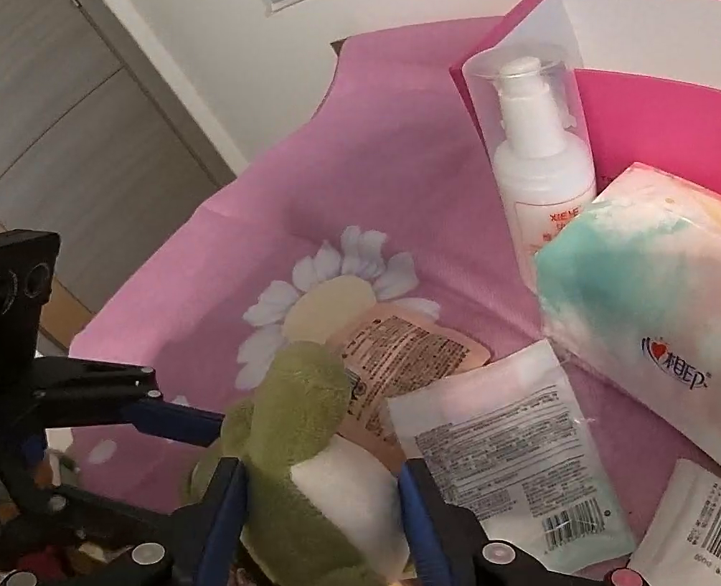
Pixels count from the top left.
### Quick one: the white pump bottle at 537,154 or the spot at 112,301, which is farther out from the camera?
The spot at 112,301.

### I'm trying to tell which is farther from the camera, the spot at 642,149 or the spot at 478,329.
The spot at 478,329.

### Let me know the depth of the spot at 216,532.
75 millimetres.

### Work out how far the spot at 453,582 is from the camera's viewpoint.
64 millimetres.

